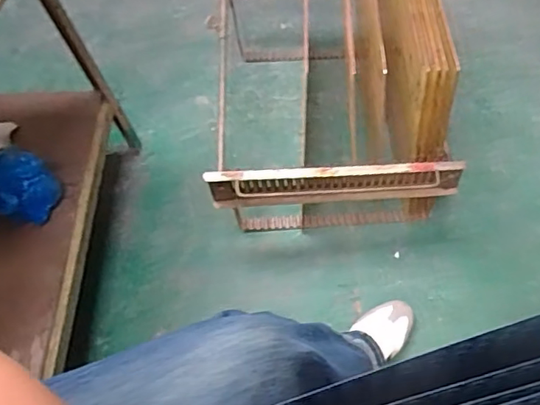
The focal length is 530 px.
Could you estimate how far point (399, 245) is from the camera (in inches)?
39.47

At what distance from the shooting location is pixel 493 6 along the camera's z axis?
1286 millimetres

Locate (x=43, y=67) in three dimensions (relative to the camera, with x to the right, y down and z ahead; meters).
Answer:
(-0.446, -0.273, 1.285)

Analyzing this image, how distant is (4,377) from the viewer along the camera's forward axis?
0.34 metres

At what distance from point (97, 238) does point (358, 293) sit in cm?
49.6

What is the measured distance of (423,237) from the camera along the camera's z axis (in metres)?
1.00

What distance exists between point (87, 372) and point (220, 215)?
0.60 metres

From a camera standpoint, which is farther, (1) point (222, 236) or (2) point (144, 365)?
(1) point (222, 236)

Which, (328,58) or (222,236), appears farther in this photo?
(328,58)

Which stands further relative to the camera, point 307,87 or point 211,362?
point 307,87

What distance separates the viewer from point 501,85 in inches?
46.34

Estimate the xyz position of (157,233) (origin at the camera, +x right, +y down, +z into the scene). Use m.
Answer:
(-0.195, 0.061, 1.060)

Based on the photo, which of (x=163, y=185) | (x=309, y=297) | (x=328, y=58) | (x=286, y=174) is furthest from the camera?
(x=328, y=58)

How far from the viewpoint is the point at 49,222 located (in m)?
0.92

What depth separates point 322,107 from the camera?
3.853ft

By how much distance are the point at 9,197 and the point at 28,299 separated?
146 millimetres

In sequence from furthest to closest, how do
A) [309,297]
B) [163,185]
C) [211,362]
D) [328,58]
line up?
1. [328,58]
2. [163,185]
3. [309,297]
4. [211,362]

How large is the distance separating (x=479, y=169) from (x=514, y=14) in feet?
1.59

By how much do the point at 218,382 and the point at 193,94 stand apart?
850mm

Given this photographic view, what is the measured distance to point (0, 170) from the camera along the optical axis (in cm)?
88.2

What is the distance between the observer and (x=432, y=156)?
858mm

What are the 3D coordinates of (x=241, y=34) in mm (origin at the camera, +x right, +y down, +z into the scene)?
(-50, -385, 1330)

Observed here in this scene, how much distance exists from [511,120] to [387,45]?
35.8cm
